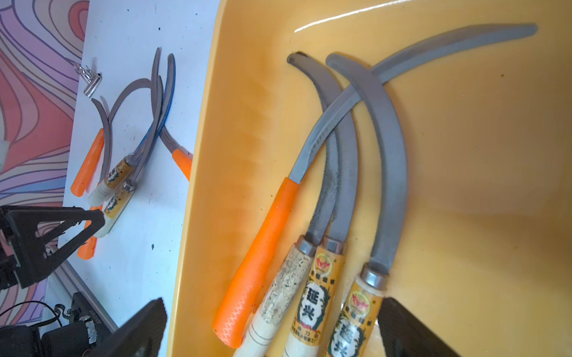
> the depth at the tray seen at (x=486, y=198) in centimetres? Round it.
14
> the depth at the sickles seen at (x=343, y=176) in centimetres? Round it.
18
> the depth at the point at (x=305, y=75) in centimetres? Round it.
21
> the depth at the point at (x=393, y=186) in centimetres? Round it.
16
